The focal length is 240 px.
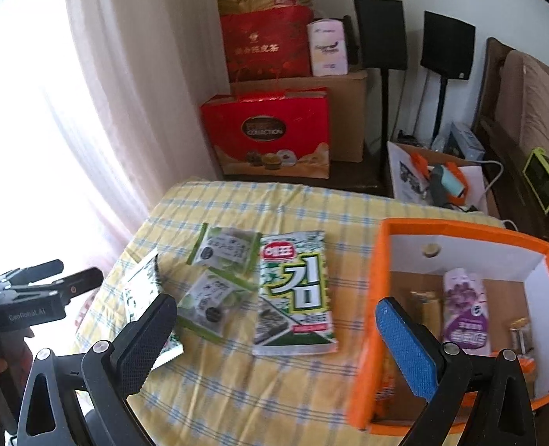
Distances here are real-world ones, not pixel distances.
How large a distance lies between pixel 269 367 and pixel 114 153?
38.0 centimetres

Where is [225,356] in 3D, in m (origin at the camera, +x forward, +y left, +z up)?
(0.205, 0.048, -0.129)

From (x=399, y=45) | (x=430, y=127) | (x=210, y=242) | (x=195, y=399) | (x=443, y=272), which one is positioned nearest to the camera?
(x=195, y=399)

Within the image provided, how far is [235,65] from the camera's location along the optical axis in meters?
0.55

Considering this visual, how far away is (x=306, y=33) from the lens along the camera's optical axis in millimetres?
466

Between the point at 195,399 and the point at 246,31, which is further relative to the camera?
the point at 246,31

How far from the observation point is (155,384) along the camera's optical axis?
0.608 ft

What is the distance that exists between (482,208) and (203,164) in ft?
2.56

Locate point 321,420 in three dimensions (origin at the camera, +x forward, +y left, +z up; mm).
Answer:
(151, -40, -169)

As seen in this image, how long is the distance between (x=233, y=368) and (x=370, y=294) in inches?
5.94

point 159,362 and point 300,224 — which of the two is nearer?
point 159,362

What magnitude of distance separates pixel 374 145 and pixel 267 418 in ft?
3.25

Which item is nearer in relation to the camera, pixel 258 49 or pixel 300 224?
pixel 300 224

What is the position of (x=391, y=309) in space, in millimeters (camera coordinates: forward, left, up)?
(88, -49, -36)

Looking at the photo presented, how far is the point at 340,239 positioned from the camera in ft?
0.93

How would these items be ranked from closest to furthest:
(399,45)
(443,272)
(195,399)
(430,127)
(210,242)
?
(195,399) < (443,272) < (210,242) < (399,45) < (430,127)

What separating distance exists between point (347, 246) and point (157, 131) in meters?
0.39

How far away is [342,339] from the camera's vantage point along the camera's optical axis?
0.20 metres

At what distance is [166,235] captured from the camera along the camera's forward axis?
1.112 feet

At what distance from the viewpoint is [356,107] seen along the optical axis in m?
0.55

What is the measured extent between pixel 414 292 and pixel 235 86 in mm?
637

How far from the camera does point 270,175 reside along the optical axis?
679 millimetres

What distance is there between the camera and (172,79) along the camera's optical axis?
15.00 inches
